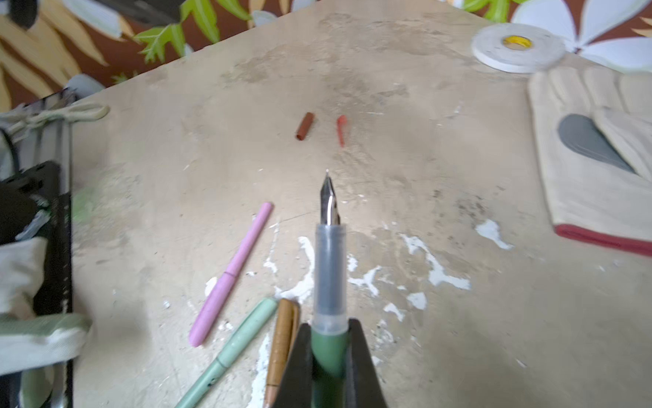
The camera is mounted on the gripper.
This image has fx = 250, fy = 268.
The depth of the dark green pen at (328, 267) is 8.3 cm.
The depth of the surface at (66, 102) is 43.0 cm.
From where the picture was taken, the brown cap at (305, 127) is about 32.9 cm away.
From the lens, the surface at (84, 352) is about 22.0 cm away.
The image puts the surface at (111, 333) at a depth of 22.5 cm.
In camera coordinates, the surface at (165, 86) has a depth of 42.8 cm.
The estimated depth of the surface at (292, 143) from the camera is 32.8 cm.
